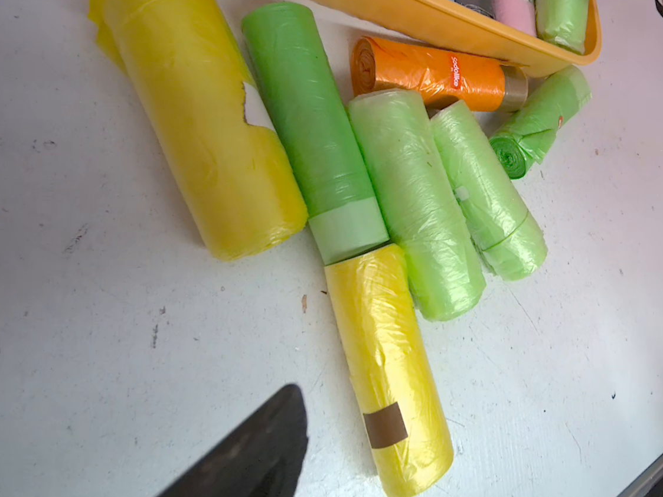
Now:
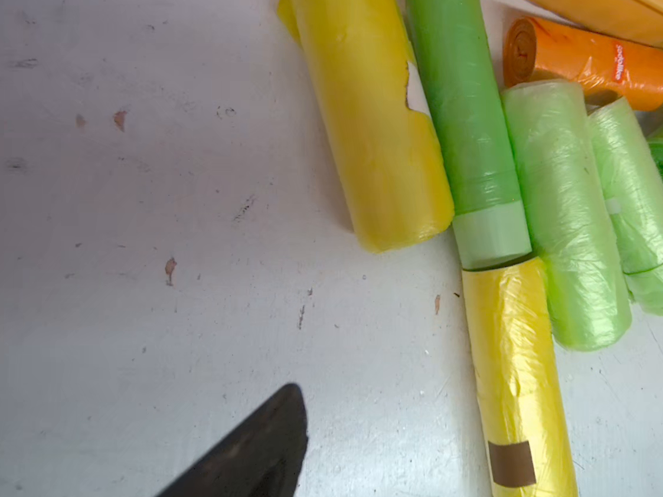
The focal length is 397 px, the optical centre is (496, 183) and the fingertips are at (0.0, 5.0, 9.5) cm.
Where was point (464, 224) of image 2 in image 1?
[320, 223]
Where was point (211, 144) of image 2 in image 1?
[28, 179]
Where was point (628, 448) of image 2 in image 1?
[503, 401]
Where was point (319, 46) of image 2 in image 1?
[146, 73]
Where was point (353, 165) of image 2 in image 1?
[194, 181]
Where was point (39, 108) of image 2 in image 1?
out of view
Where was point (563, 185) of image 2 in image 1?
[409, 178]
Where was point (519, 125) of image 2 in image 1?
[364, 131]
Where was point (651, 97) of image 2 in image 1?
[489, 99]
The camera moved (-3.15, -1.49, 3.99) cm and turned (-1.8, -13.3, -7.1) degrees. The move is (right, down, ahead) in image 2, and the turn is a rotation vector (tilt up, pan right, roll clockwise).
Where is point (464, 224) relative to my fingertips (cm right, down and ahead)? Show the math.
Same point in image 1: (320, 223)
Lens distortion: small
Without the rotation = (320, 223) rotated by (1.8, 13.3, 7.1) degrees = (419, 193)
Shift in x = 419 − 464 = -45 px
Pixels from centre = 419 − 496 = -77 px
Depth = (focal length × move right − pixels from centre × move ahead) / shift = (397 × (-3.15) − (-77) × 3.99) / (-45) = (-1250.55 − (-307.23)) / (-45) = -943.32 / (-45) = 21.0 cm
Right of the camera ≈ -1.7 cm
Down from the camera ≈ 2.0 cm
From the fingertips = (right, down, depth) − fingertips = (-1.7, 2.0, 21.0) − (0.0, 5.0, 9.5) = (-1.7, -3.0, 11.5) cm
Would the fingertips close on that exact spot? no
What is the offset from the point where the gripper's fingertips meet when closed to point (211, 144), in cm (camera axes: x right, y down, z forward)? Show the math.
Same point in image 1: (28, 179)
Lens distortion: small, but non-square pixels can throw off triangulation
Depth ≈ 18.1 cm
Right of the camera = (x − centre x) × depth / focal length = (211 − 496) × 18.1 / 397 = -13.0 cm
Down from the camera = (y − centre y) × depth / focal length = (144 − 183) × 18.1 / 397 = -1.8 cm
From the fingertips = (right, down, depth) − fingertips = (-13.0, -1.8, 18.1) − (0.0, 5.0, 9.5) = (-13.0, -6.8, 8.6) cm
Would the fingertips close on that exact spot? no
